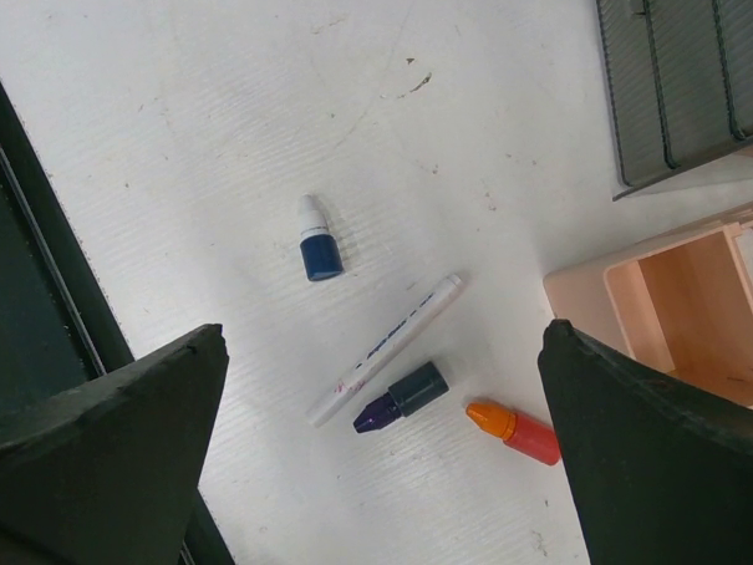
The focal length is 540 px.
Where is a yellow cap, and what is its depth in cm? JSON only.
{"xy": [494, 420], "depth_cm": 31.1}
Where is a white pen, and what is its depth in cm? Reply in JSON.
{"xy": [403, 332], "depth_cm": 31.8}
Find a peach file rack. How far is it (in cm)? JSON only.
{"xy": [667, 298], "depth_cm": 31.6}
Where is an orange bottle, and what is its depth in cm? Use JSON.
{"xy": [528, 436], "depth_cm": 30.9}
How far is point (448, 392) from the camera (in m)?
0.326
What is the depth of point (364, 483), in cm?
32.1
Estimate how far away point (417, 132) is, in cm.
33.6
